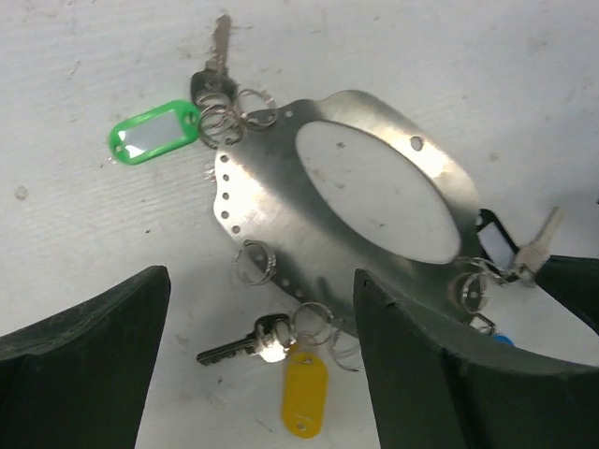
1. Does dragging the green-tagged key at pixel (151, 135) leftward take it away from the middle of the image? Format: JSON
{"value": "yes"}
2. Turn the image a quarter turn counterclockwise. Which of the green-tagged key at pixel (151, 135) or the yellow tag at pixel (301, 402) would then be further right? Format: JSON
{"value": "the yellow tag"}
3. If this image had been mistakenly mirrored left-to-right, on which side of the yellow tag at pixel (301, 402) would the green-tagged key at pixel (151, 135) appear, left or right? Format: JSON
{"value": "right"}
